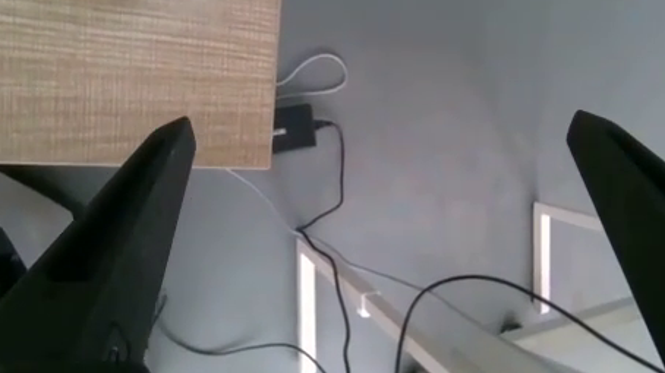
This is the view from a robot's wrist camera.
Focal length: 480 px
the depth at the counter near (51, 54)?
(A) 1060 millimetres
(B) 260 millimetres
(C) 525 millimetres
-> B
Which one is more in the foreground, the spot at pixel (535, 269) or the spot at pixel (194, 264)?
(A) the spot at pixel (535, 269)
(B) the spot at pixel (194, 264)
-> B
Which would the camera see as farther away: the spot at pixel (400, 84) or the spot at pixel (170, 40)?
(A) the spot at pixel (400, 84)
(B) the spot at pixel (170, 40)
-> A
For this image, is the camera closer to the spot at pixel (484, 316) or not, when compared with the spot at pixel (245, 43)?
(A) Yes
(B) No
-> B
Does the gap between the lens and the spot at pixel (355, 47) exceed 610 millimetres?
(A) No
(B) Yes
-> B
